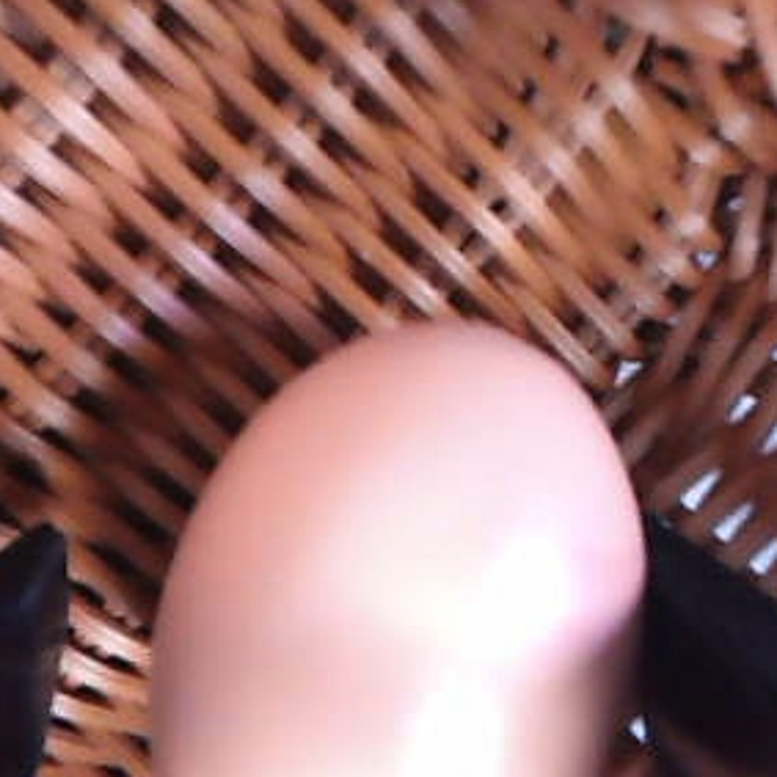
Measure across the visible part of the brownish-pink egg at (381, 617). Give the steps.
Physical size ~ 4.1 cm
Edges: (161, 617), (635, 617)
Size in pixels = 635 - 161 = 474 px
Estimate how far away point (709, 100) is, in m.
0.134
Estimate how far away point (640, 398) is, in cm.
14.6
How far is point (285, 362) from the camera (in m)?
0.137
